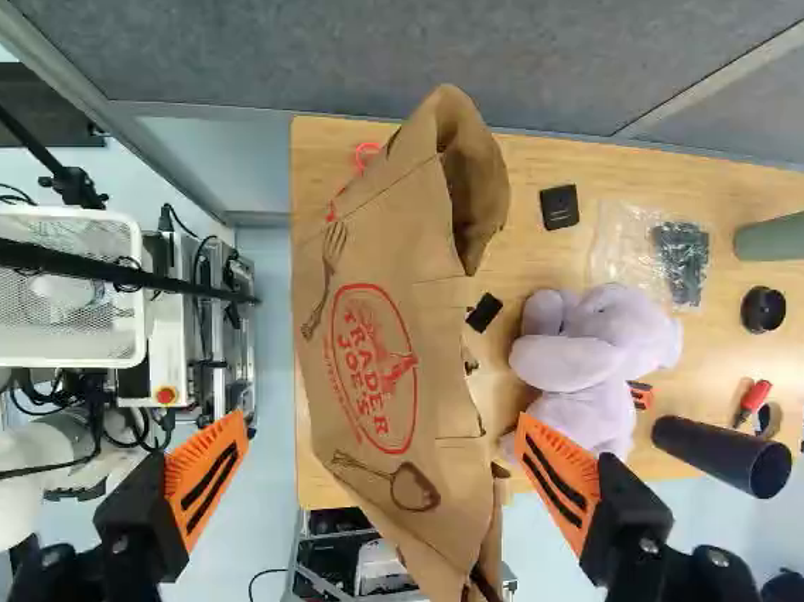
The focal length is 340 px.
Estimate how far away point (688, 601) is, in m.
0.101
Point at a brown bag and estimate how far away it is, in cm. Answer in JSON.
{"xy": [397, 430], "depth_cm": 33.7}
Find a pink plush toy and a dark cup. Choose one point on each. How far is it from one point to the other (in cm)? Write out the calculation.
Pink plush toy: at (580, 349), depth: about 43.0 cm
Dark cup: at (752, 462), depth: about 47.7 cm
Difference across the image: about 33.1 cm
Depth difference = 47.7 - 43.0 = 4.7 cm
Distance = sqrt(difference across the image^2 + depth difference^2) = sqrt(33.1^2 + 4.7^2) = 33.4 cm
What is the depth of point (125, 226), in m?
0.459
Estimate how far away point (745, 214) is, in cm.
62.0
